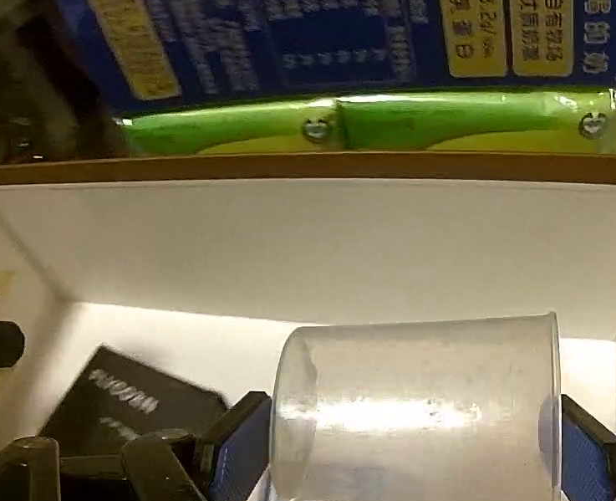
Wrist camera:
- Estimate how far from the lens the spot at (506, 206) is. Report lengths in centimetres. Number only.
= 21.8
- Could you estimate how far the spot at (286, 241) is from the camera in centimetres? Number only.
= 27.1
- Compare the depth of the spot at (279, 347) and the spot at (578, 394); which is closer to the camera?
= spot at (578, 394)
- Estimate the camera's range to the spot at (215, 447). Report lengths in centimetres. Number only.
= 10.9
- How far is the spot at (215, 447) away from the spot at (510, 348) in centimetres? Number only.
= 6.5
